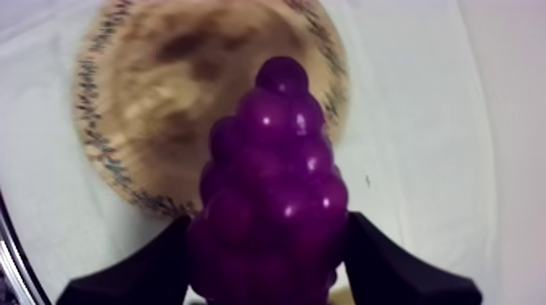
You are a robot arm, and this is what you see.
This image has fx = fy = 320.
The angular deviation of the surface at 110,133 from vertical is 84 deg.
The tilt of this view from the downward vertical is 13 deg.
